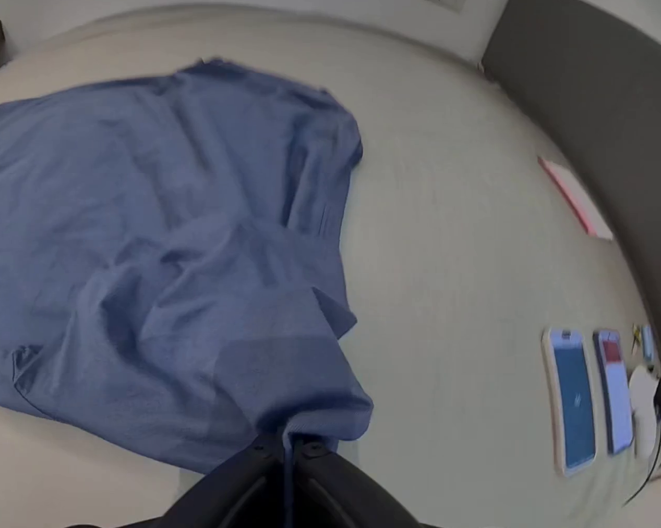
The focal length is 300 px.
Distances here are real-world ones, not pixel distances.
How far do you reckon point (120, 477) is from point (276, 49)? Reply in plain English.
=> It's about 0.732 meters.
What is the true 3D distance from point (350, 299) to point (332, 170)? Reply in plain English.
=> The distance is about 0.144 meters.
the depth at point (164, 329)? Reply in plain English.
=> I'd estimate 0.159 meters.
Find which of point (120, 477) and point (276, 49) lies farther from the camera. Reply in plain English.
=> Point (276, 49) lies farther out.
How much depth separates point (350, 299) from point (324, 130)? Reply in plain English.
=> Estimated 0.114 meters.
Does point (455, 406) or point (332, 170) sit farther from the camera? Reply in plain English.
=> That would be point (332, 170).
